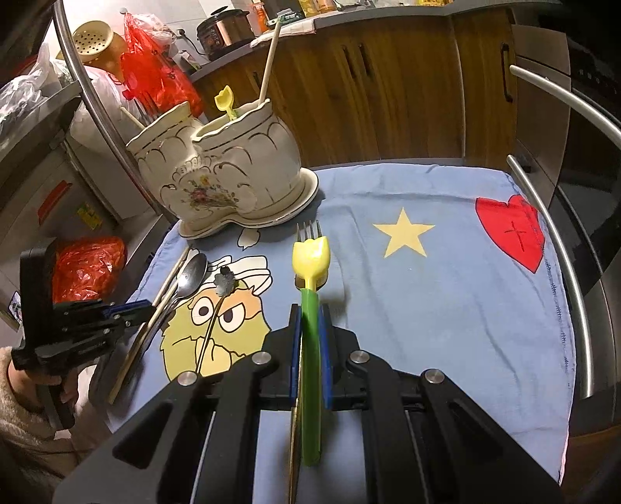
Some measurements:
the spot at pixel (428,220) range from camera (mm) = 185
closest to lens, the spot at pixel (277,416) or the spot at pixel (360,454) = spot at pixel (360,454)
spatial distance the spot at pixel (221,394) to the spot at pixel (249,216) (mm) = 188
